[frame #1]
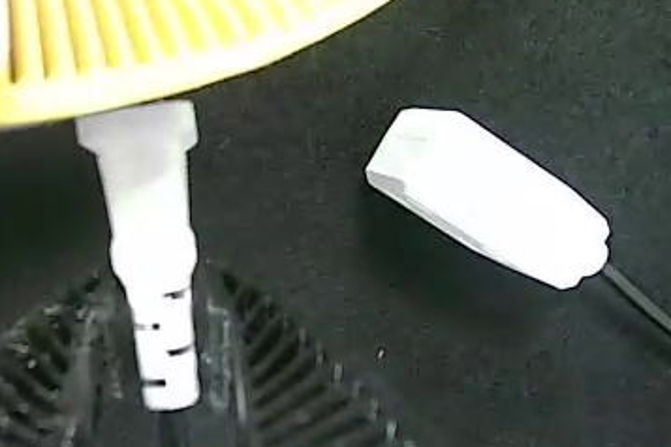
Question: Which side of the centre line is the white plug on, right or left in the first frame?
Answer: Right

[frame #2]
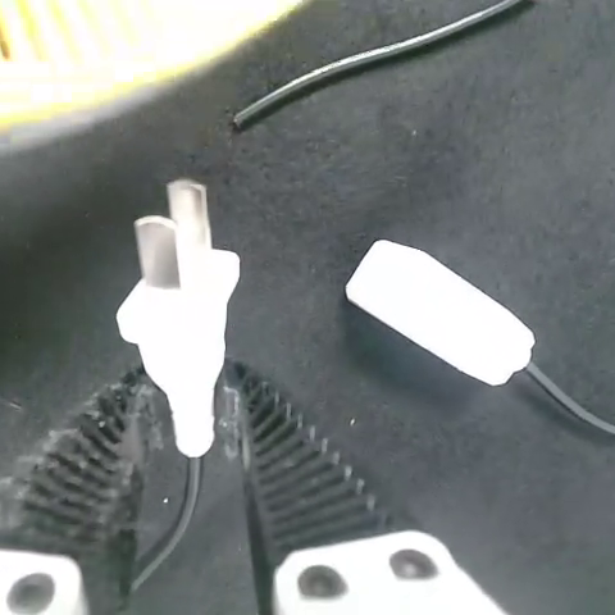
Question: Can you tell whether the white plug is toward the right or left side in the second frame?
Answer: Left

